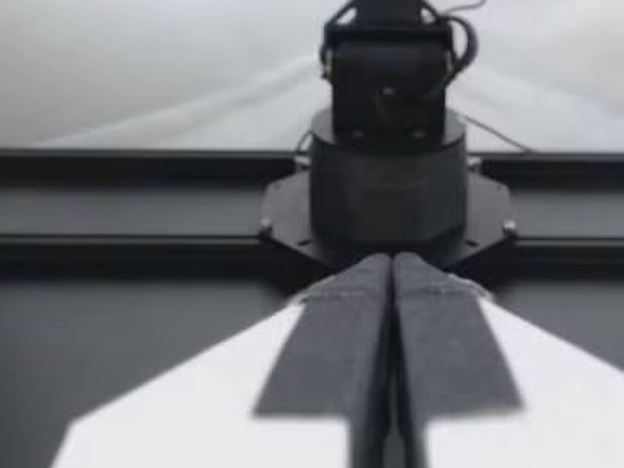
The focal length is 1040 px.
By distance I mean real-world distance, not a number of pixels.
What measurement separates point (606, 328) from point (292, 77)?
0.45 meters

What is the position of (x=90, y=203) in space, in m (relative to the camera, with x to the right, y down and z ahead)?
(-0.188, -0.026, 0.906)

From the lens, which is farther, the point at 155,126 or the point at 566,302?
the point at 155,126

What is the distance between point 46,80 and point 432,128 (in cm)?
44.7

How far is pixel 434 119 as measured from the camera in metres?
0.74

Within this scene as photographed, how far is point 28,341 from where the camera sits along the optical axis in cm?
71.7

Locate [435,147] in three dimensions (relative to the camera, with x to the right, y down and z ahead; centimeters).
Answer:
(8.8, -6.2, 74.0)

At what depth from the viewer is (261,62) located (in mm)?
1013

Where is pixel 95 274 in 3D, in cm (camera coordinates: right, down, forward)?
(-16.1, 3.0, 79.5)

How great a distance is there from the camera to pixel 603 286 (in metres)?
0.74

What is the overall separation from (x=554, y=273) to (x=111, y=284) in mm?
328

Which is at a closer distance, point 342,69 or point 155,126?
point 342,69

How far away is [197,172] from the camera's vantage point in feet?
3.10

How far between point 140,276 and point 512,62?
431 mm

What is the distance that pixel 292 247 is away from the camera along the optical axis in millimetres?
771

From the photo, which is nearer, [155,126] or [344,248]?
[344,248]

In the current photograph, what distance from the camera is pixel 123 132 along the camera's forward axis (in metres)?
1.05

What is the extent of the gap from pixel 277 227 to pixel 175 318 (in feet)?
0.37

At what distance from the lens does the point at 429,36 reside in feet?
2.22

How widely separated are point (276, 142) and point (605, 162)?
1.077 ft

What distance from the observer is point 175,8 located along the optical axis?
99.0 cm
